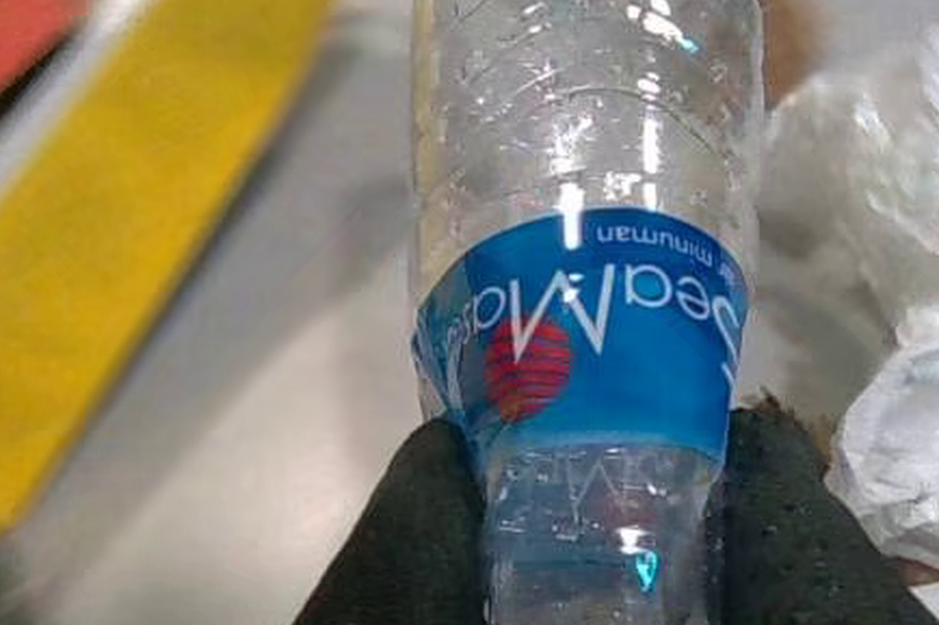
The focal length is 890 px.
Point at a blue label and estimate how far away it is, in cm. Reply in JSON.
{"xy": [559, 336], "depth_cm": 8.4}
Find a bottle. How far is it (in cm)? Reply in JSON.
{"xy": [589, 87], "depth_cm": 9.8}
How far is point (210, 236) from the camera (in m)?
0.179
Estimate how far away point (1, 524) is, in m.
0.139
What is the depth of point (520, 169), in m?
0.095
